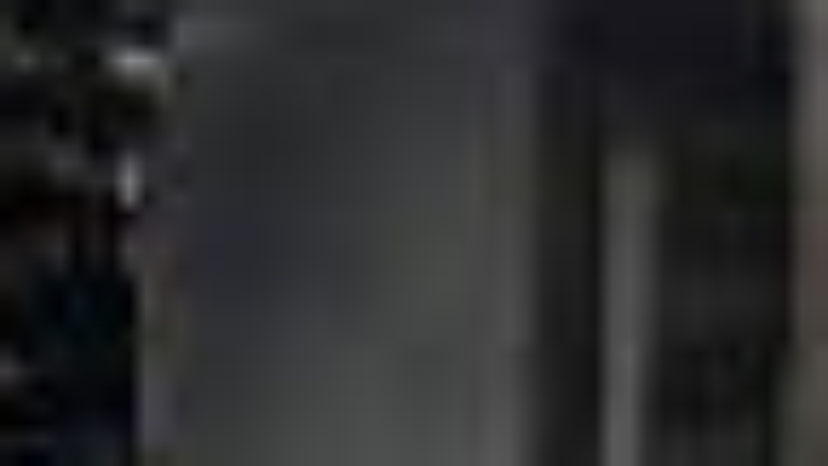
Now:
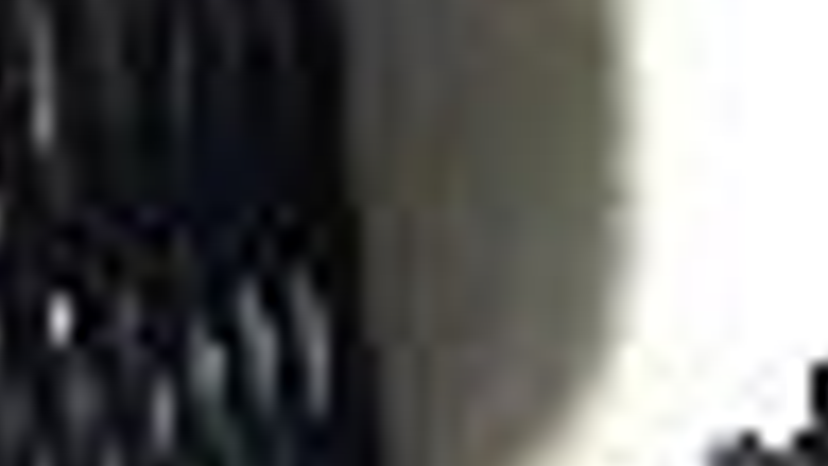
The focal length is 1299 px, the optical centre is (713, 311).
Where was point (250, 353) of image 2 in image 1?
out of view
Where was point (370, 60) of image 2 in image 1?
[791, 438]
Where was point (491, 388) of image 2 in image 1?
out of view
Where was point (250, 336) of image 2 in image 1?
out of view
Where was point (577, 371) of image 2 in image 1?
out of view
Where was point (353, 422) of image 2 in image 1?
out of view
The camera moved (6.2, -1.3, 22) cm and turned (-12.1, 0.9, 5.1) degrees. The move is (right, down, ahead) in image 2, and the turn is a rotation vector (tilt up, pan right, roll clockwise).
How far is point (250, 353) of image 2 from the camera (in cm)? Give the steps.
Match in image 1: out of view, so can't triangulate
Depth by eye ≈ 15.3 cm
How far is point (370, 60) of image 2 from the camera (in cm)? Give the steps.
Match in image 1: (791, 438)
Lens distortion: too large to triangulate
Depth by eye ≈ 16.4 cm
